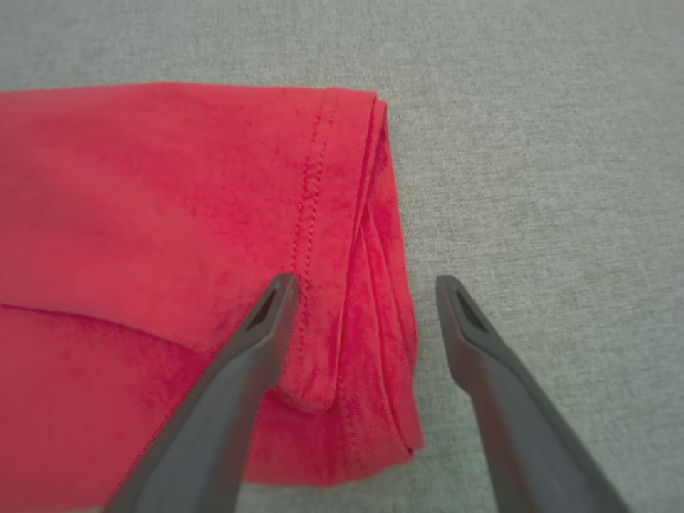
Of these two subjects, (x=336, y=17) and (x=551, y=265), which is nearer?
(x=551, y=265)

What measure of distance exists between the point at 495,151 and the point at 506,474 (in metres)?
0.109

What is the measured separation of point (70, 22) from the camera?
0.162 meters

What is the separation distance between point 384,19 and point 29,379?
191 millimetres

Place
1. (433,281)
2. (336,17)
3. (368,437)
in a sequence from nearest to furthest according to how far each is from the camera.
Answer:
(368,437)
(433,281)
(336,17)

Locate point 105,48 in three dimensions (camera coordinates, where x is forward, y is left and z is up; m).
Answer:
(0.153, 0.105, 0.092)

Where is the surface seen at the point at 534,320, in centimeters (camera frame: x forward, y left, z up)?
(10.8, -6.0, -2.0)

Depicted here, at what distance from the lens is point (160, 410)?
3.79 inches

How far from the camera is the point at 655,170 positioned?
0.424 ft

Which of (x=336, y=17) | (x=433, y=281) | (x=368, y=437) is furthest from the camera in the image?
(x=336, y=17)

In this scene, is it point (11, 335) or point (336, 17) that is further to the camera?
point (336, 17)

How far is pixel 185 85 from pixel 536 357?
14.5 cm

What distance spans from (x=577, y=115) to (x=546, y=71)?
26 mm

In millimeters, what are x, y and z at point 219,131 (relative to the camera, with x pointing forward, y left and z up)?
(114, 40, 41)

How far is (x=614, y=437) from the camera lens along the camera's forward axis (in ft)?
0.319

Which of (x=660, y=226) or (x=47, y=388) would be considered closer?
(x=47, y=388)

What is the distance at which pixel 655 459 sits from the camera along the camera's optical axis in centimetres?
9.5

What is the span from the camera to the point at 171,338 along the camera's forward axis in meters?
0.097

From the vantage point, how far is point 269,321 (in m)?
0.081

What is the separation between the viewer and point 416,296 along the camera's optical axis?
0.111 m

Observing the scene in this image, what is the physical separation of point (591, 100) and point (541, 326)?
10.4 cm

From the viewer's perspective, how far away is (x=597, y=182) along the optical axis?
127mm

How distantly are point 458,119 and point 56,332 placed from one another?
0.505 ft
